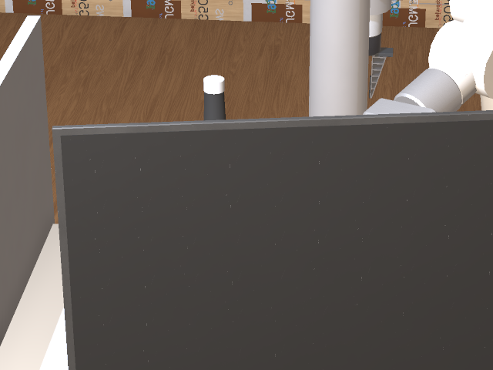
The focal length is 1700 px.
[request] Estimate the distance from the camera to the point at column 247, row 364. I need it in cm.
[reply] Estimated at 205 centimetres.
[request] How far from the point at column 59, row 71 is the point at column 38, row 365? I need it in cm.
[reply] It's about 262 centimetres.
[request] Tell me: the point at column 38, row 365 or the point at column 59, row 71, which is nearer the camera?
[reply] The point at column 38, row 365 sits closer.
[request] Of the two, the point at column 298, row 368 and the point at column 280, row 26, which one is farther back?
[reply] Looks like the point at column 280, row 26.
[request] What's the spatial distance between the point at column 298, row 368 and the point at column 247, row 364? I need it in cm.
[reply] Close to 6 centimetres.
[request] Depth reading at the point at column 343, row 196? I need it in cm.
[reply] Its depth is about 196 centimetres.
[request] Any idea how far the point at column 343, row 196 is from the point at column 447, row 171? I need it in cm.
[reply] The distance is about 12 centimetres.
[request] Where along the depth axis is the point at column 447, row 171, counting from the camera? I need it in cm.
[reply] It's about 196 centimetres away.
